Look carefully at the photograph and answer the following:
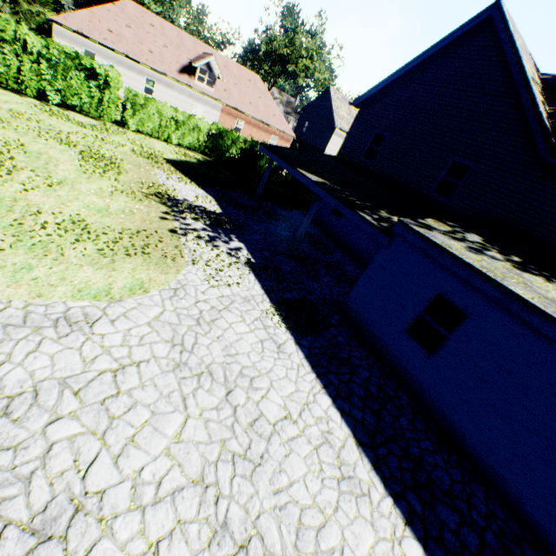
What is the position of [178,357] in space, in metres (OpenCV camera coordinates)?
(-1.87, 1.50, 5.23)

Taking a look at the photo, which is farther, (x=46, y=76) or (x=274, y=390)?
(x=46, y=76)

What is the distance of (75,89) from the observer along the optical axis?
1495 centimetres

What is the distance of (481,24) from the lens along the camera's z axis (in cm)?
1136

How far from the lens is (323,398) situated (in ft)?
19.4

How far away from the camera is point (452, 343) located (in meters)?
6.71

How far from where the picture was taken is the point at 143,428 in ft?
13.1

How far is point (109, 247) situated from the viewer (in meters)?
7.04

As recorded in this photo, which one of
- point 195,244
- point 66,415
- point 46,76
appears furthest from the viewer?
point 46,76

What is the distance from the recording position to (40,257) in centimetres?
584

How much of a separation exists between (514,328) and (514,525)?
3695 mm

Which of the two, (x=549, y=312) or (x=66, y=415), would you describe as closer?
(x=66, y=415)

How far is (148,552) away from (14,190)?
8856 millimetres

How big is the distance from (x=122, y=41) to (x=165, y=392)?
34.2 m

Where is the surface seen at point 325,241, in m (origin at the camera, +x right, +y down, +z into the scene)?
(2.63, -2.01, 15.47)

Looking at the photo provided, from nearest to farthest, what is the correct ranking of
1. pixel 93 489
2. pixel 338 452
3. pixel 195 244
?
1. pixel 93 489
2. pixel 338 452
3. pixel 195 244

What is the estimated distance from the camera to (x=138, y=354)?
16.2 ft

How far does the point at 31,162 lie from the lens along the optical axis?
905 cm

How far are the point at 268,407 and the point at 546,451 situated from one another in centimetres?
532

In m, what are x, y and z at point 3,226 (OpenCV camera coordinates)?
(-6.07, -1.14, 6.15)

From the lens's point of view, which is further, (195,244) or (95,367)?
(195,244)

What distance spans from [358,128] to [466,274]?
1299 centimetres

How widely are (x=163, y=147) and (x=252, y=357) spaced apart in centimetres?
1696
